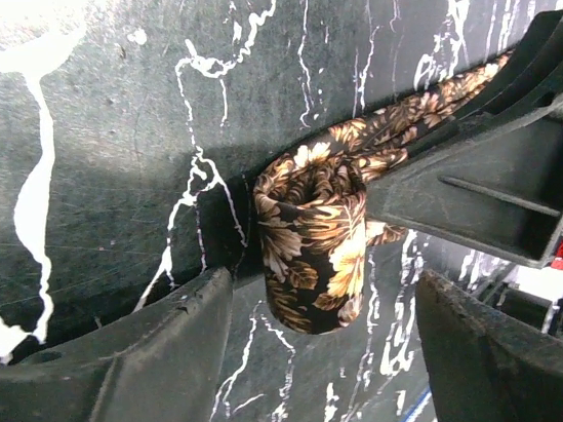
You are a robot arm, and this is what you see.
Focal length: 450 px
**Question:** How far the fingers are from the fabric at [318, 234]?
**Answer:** About 2.5 cm.

